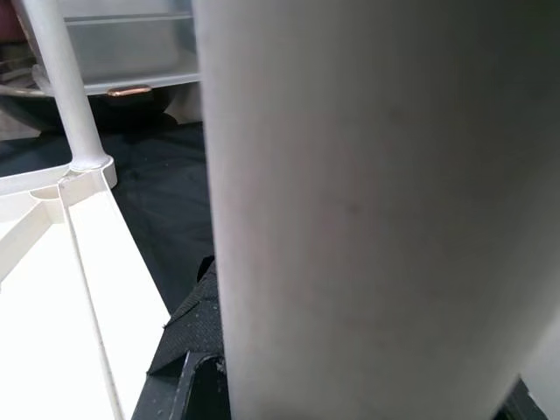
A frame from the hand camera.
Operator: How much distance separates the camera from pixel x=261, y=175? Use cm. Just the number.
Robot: 4.8
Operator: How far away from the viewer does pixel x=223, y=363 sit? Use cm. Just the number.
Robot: 6.3
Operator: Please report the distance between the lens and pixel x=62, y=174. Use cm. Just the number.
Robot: 42.8
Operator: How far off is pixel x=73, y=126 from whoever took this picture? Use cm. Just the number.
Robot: 41.9
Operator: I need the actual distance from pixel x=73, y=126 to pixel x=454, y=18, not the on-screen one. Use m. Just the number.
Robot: 0.469
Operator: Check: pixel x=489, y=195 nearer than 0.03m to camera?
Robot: no
